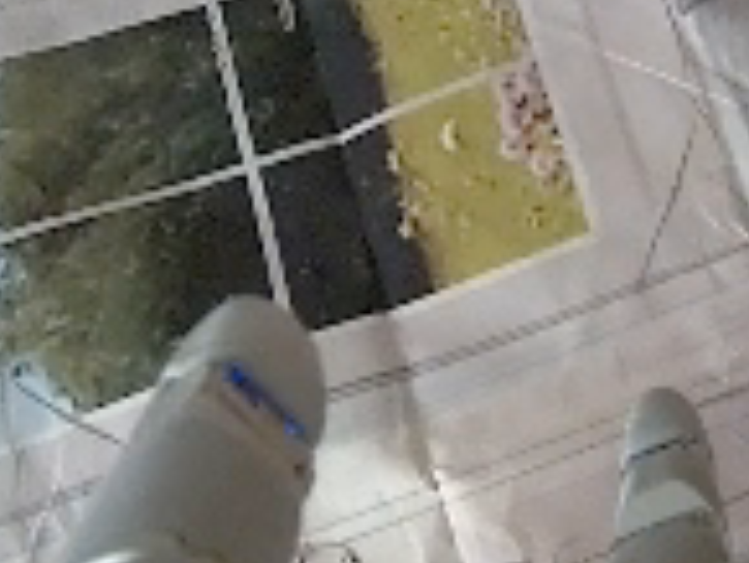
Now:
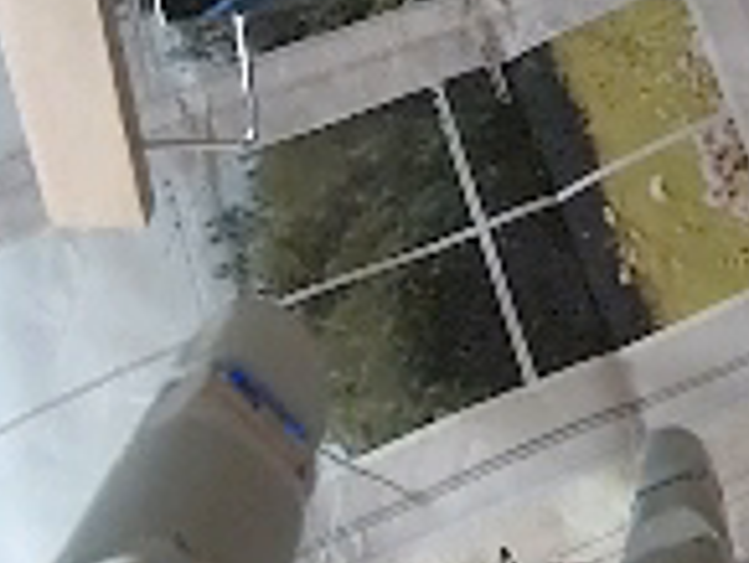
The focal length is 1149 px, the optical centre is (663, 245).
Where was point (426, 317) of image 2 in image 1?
[176, 261]
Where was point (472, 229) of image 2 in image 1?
[239, 167]
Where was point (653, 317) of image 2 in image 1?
[432, 276]
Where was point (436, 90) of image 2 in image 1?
[212, 10]
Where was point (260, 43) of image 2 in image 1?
out of view
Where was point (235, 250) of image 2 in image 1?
out of view
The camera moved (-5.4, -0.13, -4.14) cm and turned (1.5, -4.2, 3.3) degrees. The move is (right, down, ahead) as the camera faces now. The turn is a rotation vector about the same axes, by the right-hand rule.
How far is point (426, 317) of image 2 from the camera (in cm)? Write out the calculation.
In image 1: (176, 261)
Lens distortion: small
With the camera's turn undone = (176, 261) rotated by (-1.5, 4.2, -3.3) degrees = (275, 315)
Shift in x = 275 - 426 = -151 px
Pixels from centre = 275 - 663 = -388 px
Depth = (focal length × move right - pixels from centre × move ahead) / shift = (1149 × (-5.4) - (-388) × (-4.14)) / (-151) = (-6204.6 - 1606.32) / (-151) = -7810.92 / (-151) = 51.7 cm
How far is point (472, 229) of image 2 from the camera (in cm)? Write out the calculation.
In image 1: (239, 167)
Lens distortion: small
With the camera's turn undone = (239, 167) rotated by (-1.5, 4.2, -3.3) degrees = (330, 220)
Shift in x = 330 - 472 = -142 px
Pixels from centre = 330 - 663 = -333 px
Depth = (focal length × move right - pixels from centre × move ahead) / shift = (1149 × (-5.4) - (-333) × (-4.14)) / (-142) = (-6204.6 - 1378.62) / (-142) = -7583.22 / (-142) = 53.4 cm
